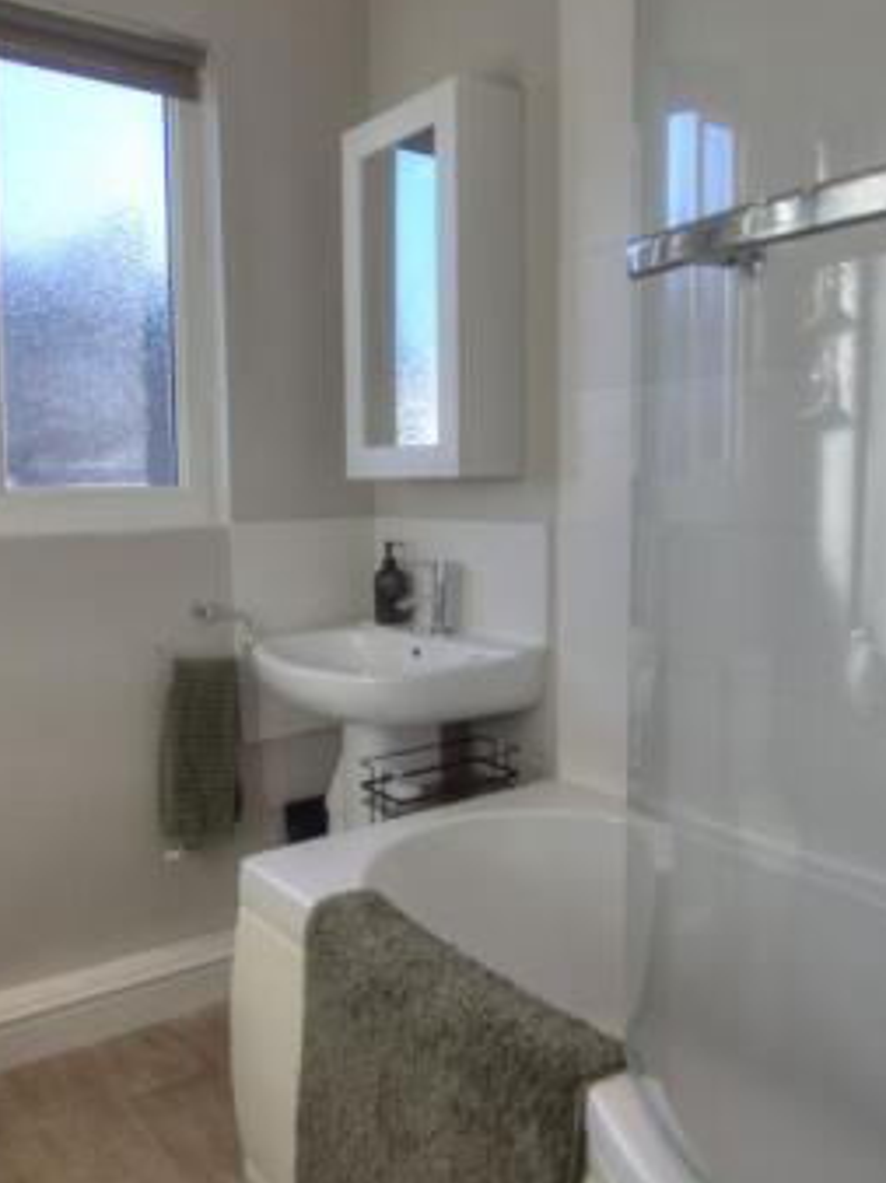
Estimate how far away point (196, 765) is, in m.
1.877
